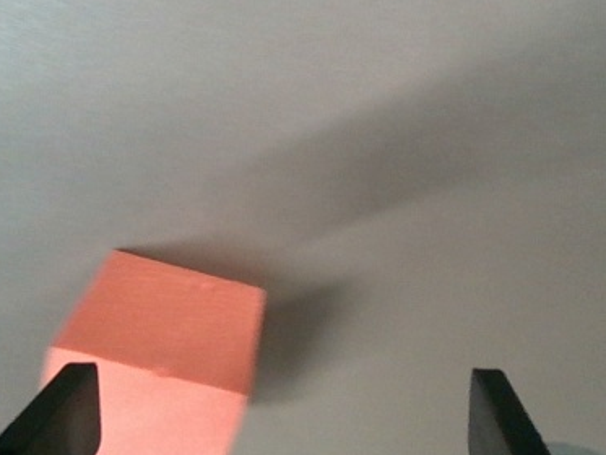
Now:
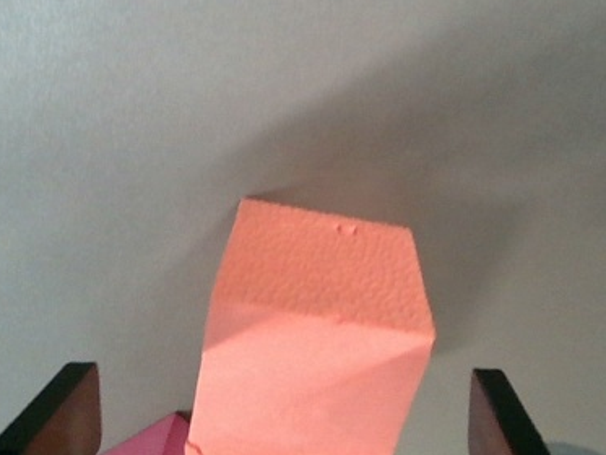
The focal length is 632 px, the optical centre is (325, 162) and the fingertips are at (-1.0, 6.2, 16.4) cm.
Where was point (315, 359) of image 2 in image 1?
[141, 407]
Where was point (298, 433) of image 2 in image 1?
out of view
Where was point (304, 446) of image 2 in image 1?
out of view
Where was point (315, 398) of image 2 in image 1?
[142, 441]
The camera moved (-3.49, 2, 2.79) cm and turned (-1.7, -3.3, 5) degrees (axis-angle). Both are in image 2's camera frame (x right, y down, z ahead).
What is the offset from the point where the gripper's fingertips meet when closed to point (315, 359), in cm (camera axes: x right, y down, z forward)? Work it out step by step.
In image 1: (141, 407)
Lens distortion: small
Without the rotation = (141, 407) rotated by (1.7, 3.3, -5) degrees = (202, 396)
Parallax in x = 202 - 315 = -113 px
Pixels from centre = 202 - 325 = -123 px
Depth = (focal length × move right - pixels from centre × move ahead) / parallax = (632 × (-3.49) - (-123) × 2.79) / (-113) = (-2205.68 - (-343.17)) / (-113) = -1862.51 / (-113) = 16.5 cm
Right of the camera = (x - centre x) × depth / focal length = (315 - 325) × 16.5 / 632 = -0.3 cm
Down from the camera = (y - centre y) × depth / focal length = (359 - 162) × 16.5 / 632 = 5.1 cm
Offset = (right, down, depth) - fingertips = (-0.3, 5.1, 16.5) - (-1.0, 6.2, 16.4) = (0.7, -1.1, 0.1) cm
If I closed now, would that point be between the fingertips? maybe
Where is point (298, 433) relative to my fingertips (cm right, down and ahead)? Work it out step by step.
In image 1: out of view, so can't triangulate
Depth ≈ 17.7 cm
Right of the camera = (x - centre x) × depth / focal length = (298 - 325) × 17.7 / 632 = -0.8 cm
Down from the camera = (y - centre y) × depth / focal length = (433 - 162) × 17.7 / 632 = 7.6 cm
Offset = (right, down, depth) - fingertips = (-0.8, 7.6, 17.7) - (-1.0, 6.2, 16.4) = (0.2, 1.4, 1.3) cm
If I closed now, would that point be between the fingertips? maybe
